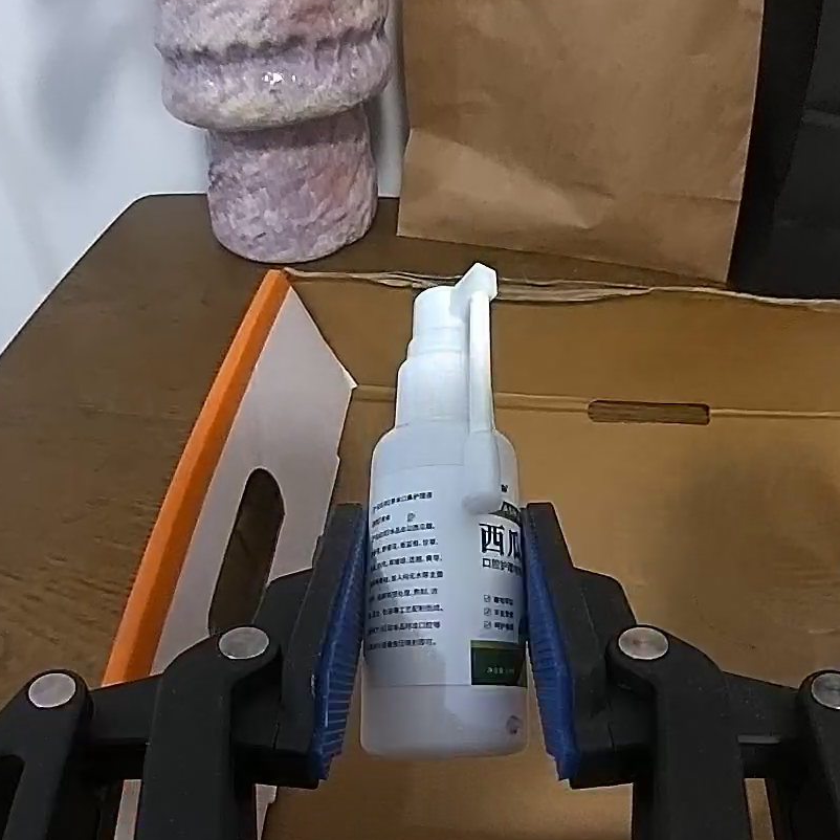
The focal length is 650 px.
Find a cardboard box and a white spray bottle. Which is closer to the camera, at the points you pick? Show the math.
Cardboard box: at (728, 451), depth: about 26.7 cm
White spray bottle: at (443, 688), depth: about 9.1 cm
Compare the depths: 9.1 < 26.7
Answer: white spray bottle
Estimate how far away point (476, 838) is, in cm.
15.3
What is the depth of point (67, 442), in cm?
27.0
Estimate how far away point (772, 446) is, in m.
0.268
